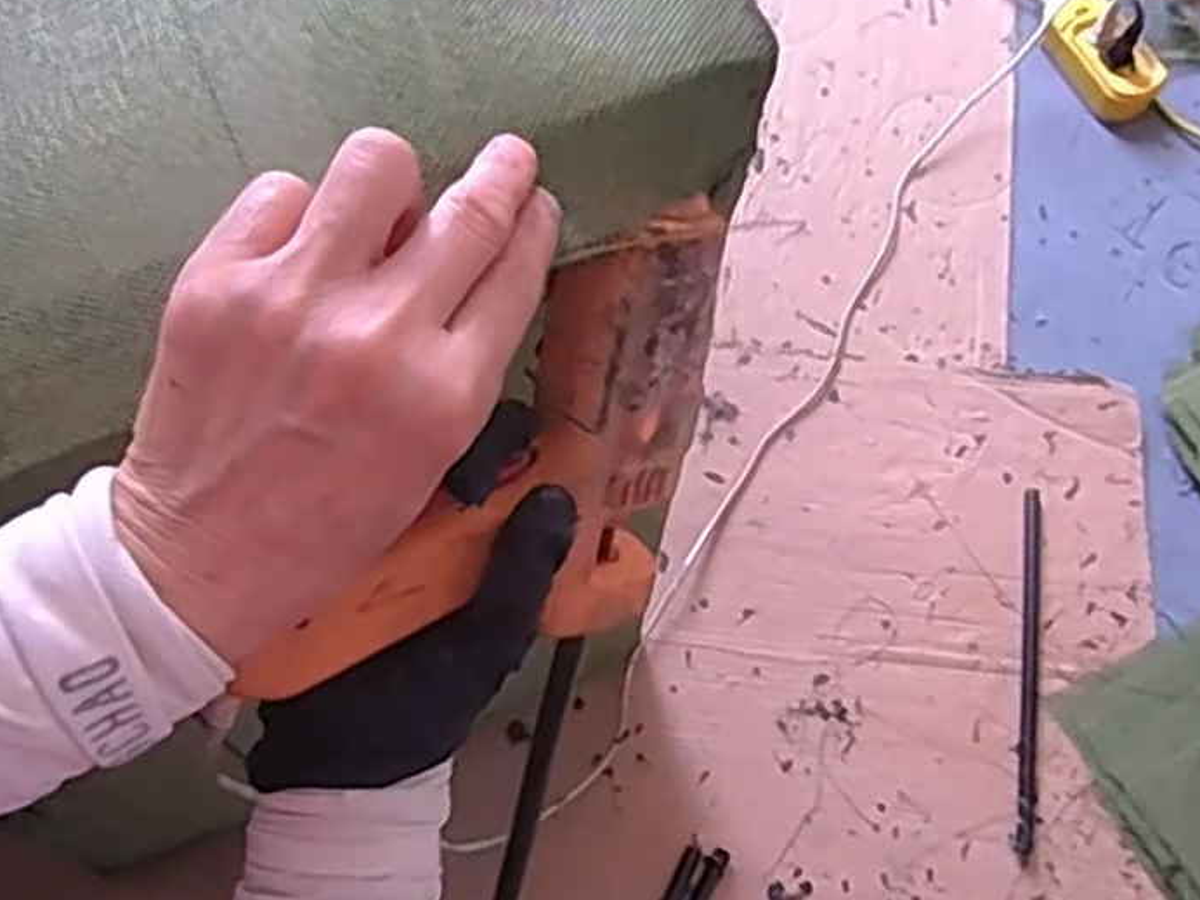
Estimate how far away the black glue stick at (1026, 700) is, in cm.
84.5
